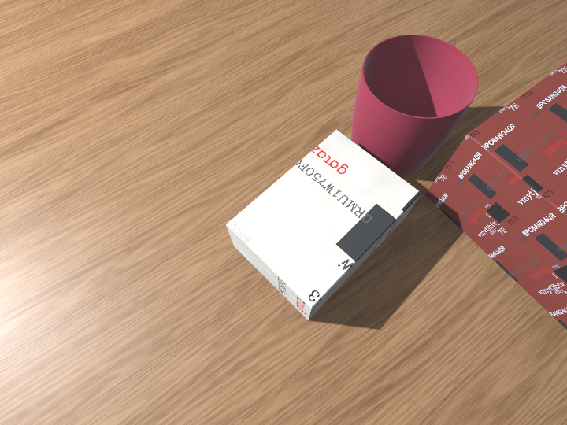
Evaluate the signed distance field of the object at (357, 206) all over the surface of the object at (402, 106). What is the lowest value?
1.4 cm

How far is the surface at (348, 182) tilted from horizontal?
0°

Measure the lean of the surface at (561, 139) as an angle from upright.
90°

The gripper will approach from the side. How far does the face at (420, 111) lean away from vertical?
7°

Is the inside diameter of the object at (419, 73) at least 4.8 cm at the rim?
Yes

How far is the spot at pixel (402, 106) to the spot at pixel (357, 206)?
16.5 cm

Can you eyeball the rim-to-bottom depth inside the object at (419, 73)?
9.8 cm

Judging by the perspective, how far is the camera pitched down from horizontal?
64°

